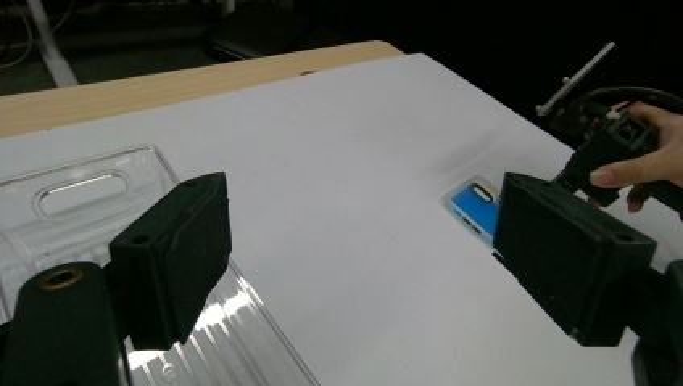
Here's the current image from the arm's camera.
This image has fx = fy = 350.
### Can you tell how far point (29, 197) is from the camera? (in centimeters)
21.1

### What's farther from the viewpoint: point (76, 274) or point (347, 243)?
point (347, 243)

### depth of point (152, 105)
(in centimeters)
41.2

